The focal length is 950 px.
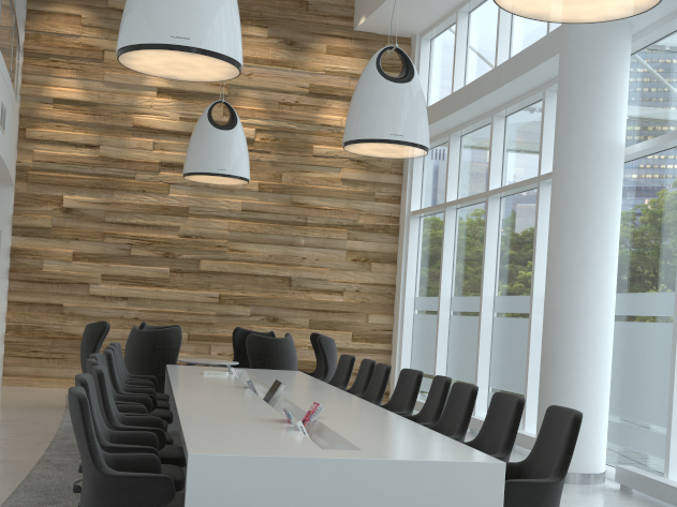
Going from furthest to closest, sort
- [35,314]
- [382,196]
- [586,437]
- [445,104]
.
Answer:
[382,196]
[35,314]
[445,104]
[586,437]

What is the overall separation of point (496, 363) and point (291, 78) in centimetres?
621

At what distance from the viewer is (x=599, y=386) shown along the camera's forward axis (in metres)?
8.57

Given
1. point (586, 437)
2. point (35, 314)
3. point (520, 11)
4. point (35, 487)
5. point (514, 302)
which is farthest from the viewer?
point (35, 314)

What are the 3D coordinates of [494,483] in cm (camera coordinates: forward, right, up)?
(446, 74, -110)

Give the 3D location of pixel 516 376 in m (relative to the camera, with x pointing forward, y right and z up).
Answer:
(11.72, 2.22, -1.54)

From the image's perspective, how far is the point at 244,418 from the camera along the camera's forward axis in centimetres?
572

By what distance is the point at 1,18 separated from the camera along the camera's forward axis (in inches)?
455

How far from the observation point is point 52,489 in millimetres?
6874

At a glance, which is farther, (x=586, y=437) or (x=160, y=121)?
(x=160, y=121)

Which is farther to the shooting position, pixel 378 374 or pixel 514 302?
pixel 514 302

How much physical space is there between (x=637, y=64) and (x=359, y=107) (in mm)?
2791

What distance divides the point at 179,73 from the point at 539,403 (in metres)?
4.44

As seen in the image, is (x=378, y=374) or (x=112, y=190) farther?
(x=112, y=190)

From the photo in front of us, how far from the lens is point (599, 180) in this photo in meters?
8.66

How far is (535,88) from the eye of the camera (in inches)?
453

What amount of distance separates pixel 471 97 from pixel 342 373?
4294 mm

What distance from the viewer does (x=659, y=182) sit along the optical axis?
881 centimetres

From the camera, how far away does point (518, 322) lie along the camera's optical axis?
38.7 feet

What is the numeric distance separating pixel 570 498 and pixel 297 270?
8.54 metres

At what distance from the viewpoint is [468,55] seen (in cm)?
1434

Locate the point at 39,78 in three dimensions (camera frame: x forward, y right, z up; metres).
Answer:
(15.25, -4.66, 2.71)

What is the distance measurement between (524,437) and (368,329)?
18.6ft
